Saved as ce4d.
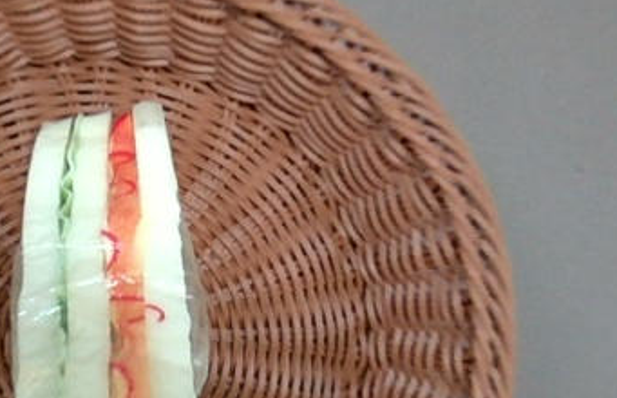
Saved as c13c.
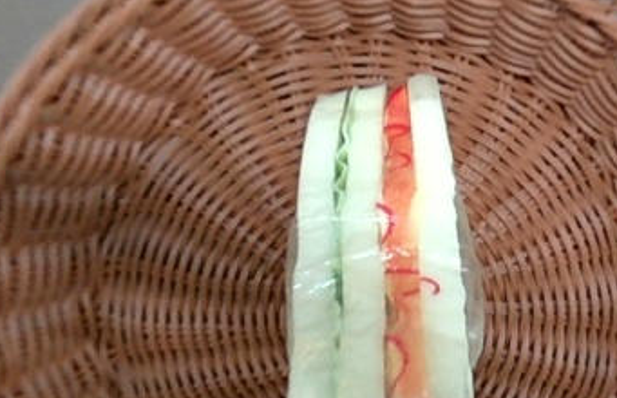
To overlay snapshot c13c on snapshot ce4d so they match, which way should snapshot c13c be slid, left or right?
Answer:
left
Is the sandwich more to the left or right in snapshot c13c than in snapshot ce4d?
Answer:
right
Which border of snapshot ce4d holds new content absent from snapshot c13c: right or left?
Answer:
right
